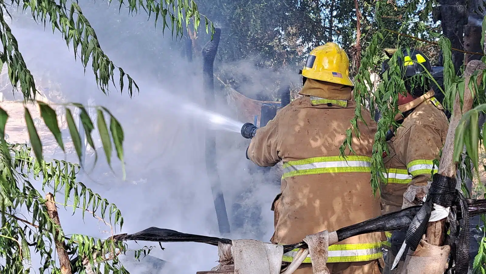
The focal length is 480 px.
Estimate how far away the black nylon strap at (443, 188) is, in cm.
181.8
